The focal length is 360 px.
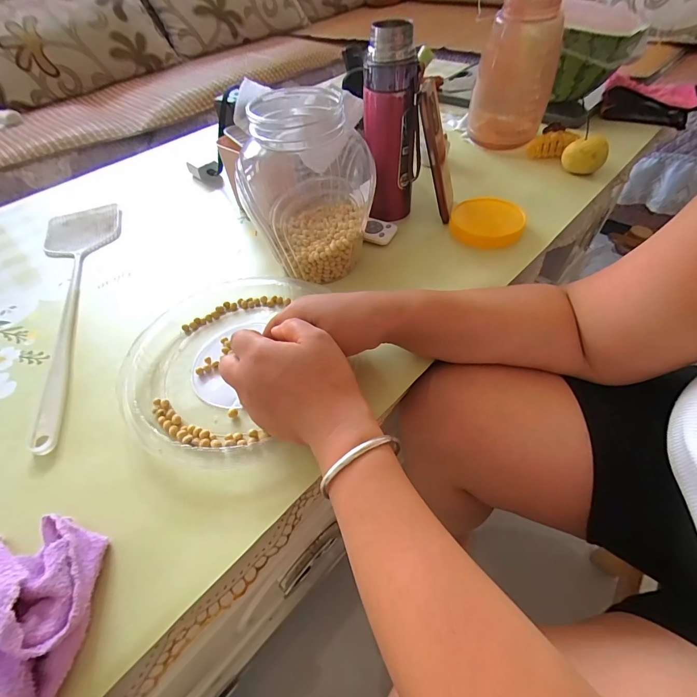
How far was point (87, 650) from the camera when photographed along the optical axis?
238 mm

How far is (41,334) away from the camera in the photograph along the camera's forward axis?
1.420 feet

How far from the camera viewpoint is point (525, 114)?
60.5 centimetres

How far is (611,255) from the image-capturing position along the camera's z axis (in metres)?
0.78

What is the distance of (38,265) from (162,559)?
0.49 metres

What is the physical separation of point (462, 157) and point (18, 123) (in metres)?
1.32

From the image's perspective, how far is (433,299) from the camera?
323 mm

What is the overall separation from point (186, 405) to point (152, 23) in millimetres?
1632

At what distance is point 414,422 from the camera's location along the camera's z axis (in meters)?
0.36

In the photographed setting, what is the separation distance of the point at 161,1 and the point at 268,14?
406mm

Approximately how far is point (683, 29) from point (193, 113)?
1.52 metres

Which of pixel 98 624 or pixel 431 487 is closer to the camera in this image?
pixel 98 624

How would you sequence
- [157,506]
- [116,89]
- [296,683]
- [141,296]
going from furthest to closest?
[116,89] → [296,683] → [141,296] → [157,506]

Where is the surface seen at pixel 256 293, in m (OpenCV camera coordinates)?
(-0.112, -0.068, 0.444)

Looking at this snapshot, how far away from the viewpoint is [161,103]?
1.14m

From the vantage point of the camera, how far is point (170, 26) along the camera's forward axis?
141.6cm

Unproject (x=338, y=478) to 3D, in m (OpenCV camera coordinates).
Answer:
(-0.007, 0.085, 0.236)

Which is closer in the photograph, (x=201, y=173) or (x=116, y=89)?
(x=201, y=173)

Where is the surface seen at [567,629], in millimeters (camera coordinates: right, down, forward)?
(185, 237, 305)

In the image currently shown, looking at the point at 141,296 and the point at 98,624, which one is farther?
the point at 141,296

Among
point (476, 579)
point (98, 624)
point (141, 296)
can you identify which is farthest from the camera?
point (141, 296)

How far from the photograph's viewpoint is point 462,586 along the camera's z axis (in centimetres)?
19.4

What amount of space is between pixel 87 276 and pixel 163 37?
1441 mm
